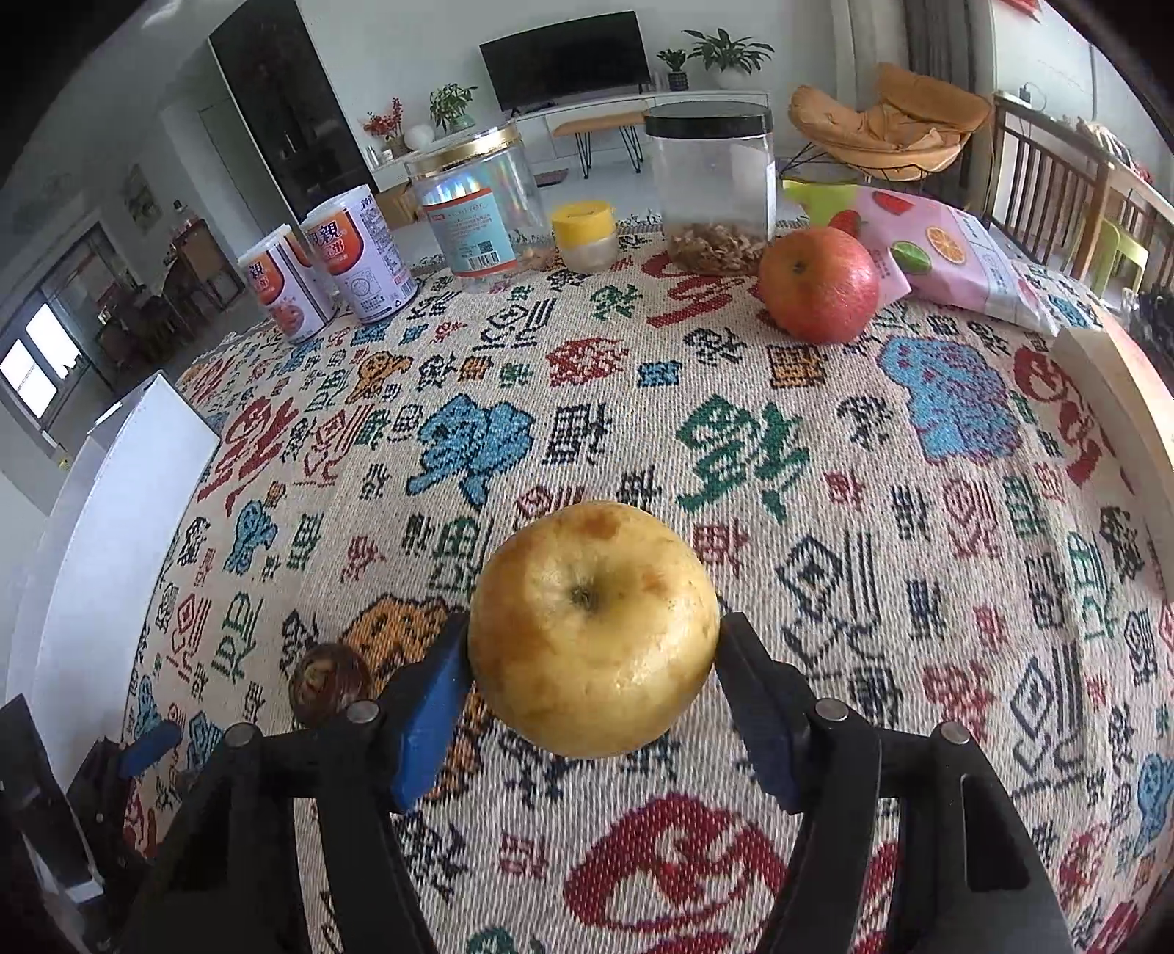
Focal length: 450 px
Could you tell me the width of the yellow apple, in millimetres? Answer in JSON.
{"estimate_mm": 59}
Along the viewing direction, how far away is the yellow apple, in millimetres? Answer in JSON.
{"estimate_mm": 97}
